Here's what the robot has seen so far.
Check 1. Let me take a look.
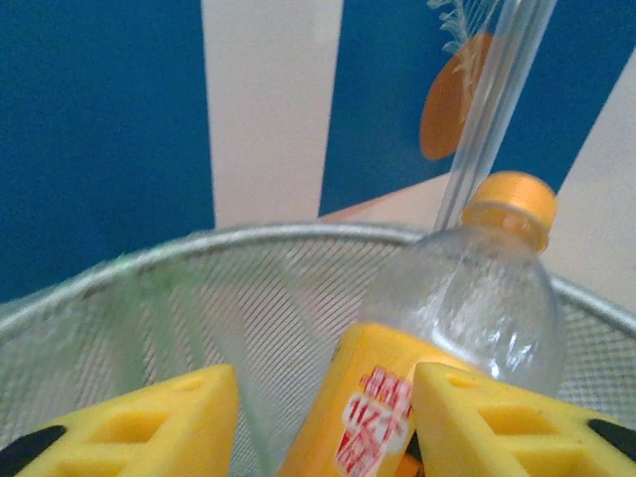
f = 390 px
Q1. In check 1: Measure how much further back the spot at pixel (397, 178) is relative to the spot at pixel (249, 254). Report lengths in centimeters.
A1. 35.0cm.

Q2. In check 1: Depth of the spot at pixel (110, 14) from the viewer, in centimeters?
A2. 23.1cm.

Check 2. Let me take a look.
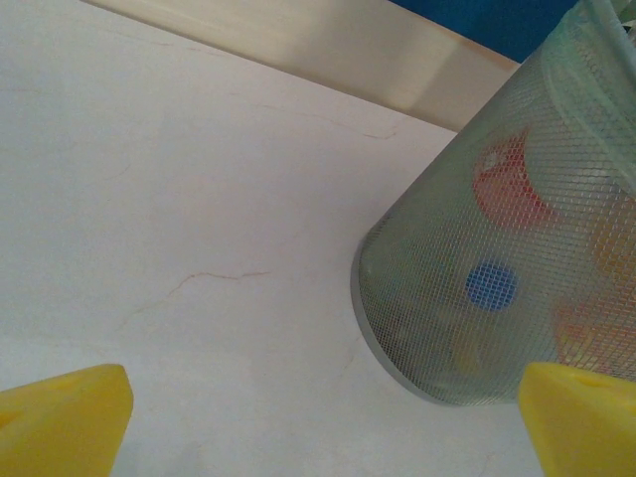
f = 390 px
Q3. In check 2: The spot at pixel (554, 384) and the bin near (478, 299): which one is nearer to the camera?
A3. The spot at pixel (554, 384).

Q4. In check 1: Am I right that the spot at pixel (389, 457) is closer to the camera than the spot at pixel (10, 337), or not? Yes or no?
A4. Yes.

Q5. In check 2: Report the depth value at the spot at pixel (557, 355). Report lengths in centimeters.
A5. 22.0cm.

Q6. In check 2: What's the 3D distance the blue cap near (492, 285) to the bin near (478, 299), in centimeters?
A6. 1.5cm.

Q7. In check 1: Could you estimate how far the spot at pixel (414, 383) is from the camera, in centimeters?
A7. 8.9cm.

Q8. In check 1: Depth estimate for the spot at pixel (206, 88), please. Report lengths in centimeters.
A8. 29.0cm.

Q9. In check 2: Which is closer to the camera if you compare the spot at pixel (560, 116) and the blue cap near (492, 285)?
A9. The spot at pixel (560, 116).

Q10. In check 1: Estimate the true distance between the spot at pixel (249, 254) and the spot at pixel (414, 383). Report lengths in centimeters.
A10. 8.8cm.

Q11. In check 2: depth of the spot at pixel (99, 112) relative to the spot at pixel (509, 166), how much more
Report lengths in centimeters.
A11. 13.2cm.

